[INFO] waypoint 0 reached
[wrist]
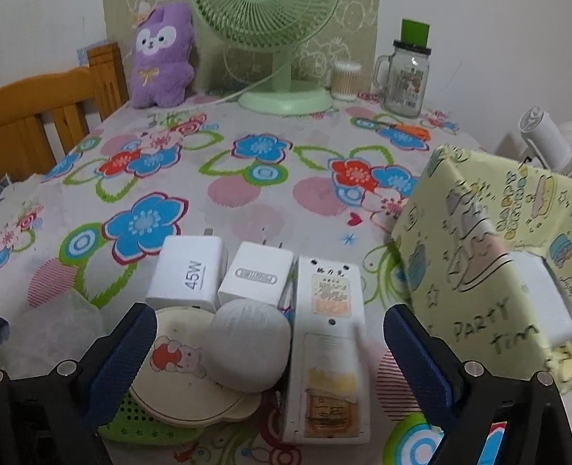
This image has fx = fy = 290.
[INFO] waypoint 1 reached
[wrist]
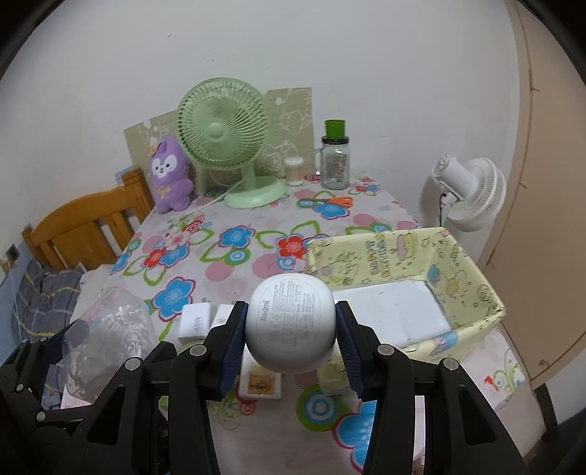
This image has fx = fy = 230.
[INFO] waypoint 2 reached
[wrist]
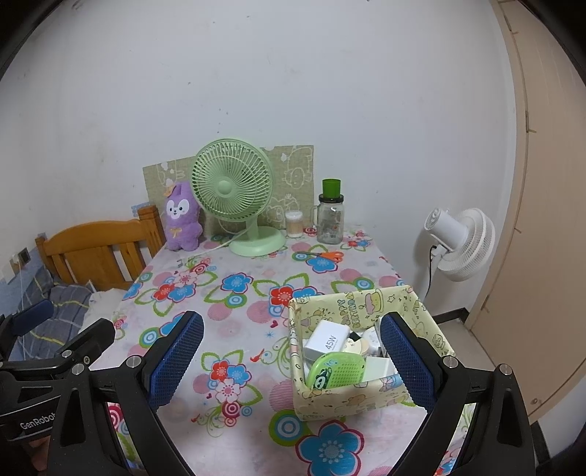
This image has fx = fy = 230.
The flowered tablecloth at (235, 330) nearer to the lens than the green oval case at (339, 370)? no
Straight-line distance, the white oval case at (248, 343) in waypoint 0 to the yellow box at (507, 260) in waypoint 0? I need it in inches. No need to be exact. 5
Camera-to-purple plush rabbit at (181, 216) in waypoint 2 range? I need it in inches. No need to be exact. 25
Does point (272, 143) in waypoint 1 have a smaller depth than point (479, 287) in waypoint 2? yes
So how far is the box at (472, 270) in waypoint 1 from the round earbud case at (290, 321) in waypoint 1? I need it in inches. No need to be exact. 9
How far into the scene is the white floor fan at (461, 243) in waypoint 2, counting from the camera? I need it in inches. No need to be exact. 25
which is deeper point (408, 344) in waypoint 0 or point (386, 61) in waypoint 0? point (386, 61) in waypoint 0
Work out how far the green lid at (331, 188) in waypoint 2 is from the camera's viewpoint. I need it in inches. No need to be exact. 24
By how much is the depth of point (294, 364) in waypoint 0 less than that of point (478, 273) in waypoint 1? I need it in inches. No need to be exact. 2
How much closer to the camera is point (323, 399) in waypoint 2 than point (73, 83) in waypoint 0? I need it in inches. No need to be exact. 11
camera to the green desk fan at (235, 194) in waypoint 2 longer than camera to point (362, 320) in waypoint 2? yes
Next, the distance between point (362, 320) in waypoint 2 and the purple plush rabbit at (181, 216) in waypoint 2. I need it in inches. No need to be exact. 23
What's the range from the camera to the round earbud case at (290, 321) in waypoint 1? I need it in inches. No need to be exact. 4
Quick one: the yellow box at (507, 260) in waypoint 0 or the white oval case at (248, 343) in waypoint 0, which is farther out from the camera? white oval case
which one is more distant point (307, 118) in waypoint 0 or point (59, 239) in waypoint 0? point (307, 118) in waypoint 0
